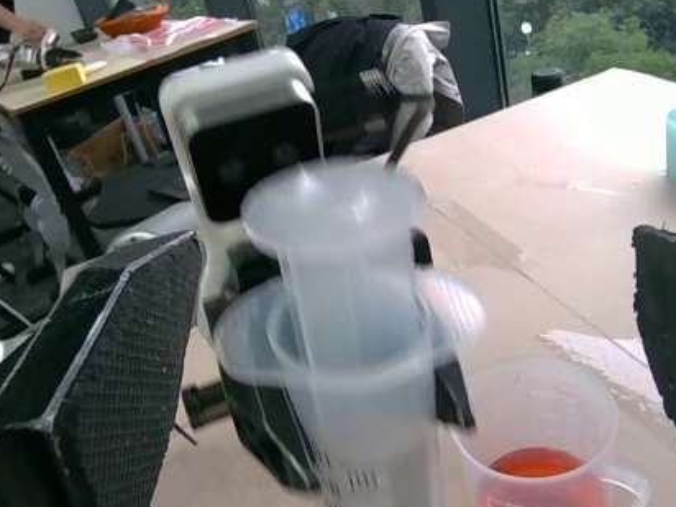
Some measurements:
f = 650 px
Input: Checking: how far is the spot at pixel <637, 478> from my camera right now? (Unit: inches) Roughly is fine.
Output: 13 in.
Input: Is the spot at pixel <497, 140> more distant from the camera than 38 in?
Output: No.
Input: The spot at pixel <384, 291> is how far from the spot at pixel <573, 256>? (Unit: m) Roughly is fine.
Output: 0.42 m.
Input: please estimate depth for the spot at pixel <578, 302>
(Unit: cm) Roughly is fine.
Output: 47 cm.
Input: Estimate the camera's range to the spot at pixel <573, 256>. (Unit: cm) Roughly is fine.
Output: 52 cm.
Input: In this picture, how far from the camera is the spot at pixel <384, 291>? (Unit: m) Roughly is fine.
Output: 0.14 m.
